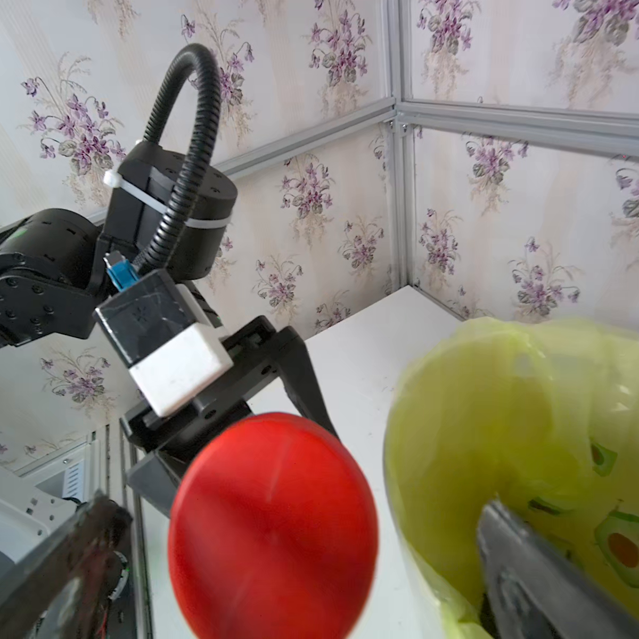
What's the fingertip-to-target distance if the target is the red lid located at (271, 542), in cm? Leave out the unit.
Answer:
1.5
